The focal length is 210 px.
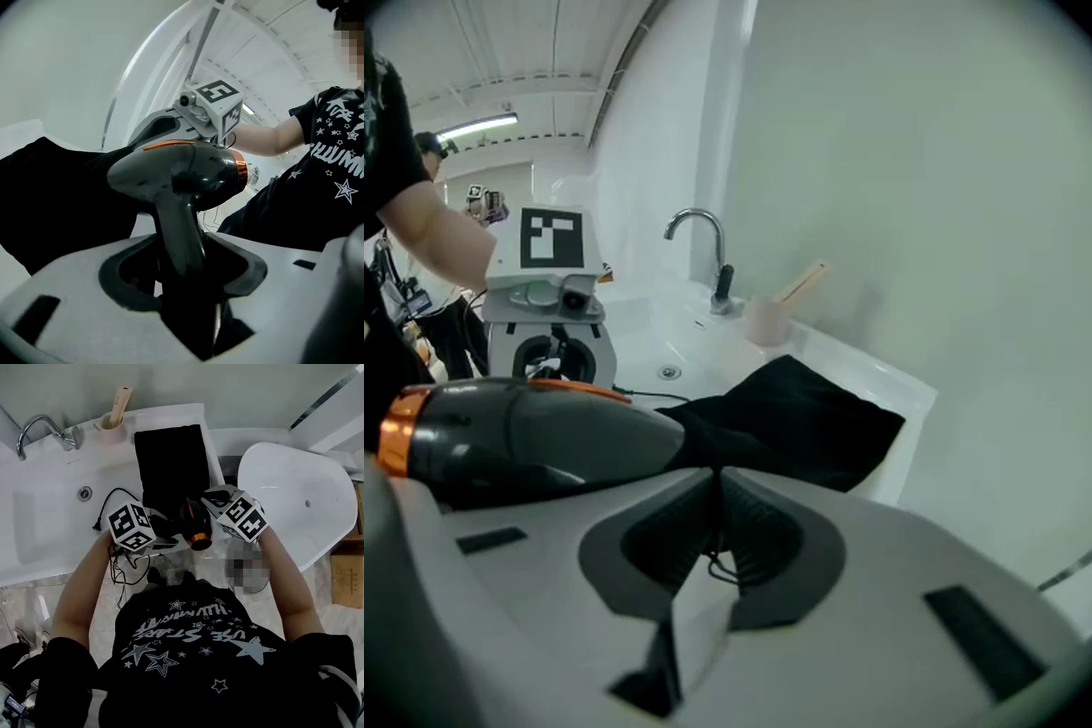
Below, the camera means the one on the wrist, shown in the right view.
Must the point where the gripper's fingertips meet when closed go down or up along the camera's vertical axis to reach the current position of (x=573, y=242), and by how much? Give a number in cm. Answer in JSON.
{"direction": "up", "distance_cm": 15.0}

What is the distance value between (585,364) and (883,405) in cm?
41.8

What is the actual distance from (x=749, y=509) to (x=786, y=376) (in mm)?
278

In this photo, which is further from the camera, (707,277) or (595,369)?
(707,277)

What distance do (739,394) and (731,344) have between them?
0.19m

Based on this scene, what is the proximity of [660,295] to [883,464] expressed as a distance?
0.72 metres

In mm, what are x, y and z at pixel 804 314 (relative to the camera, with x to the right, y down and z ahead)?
(206, -129, 547)

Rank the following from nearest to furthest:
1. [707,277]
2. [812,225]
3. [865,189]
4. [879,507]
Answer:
[879,507] < [865,189] < [812,225] < [707,277]

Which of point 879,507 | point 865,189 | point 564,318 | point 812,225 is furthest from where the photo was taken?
point 812,225

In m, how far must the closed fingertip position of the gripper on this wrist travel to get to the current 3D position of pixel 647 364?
0.51

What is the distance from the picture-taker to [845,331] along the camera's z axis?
19.22 inches

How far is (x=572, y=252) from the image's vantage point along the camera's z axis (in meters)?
0.13

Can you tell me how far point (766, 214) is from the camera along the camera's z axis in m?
0.54

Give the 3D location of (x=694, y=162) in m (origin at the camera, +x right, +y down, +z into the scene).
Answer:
(-0.099, -0.659, 0.540)

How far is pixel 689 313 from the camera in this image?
0.58m

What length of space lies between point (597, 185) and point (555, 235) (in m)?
1.43

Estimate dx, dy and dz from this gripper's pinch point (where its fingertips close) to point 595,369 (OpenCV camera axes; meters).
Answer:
(-0.099, -0.046, 0.059)

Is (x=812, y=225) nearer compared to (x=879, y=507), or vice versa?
(x=879, y=507)

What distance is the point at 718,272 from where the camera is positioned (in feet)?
1.54

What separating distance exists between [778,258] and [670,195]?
1.707 feet

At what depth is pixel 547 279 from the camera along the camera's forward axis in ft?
0.42

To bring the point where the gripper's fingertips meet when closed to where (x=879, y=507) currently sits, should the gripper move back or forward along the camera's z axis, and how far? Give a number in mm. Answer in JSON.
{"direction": "back", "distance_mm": 52}

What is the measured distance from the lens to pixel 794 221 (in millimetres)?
496

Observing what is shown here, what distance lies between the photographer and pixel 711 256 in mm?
720

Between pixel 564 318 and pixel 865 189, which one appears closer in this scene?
pixel 564 318

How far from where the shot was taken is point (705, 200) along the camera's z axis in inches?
23.94

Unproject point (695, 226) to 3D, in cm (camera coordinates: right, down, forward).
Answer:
(-10.3, -46.5, 64.5)
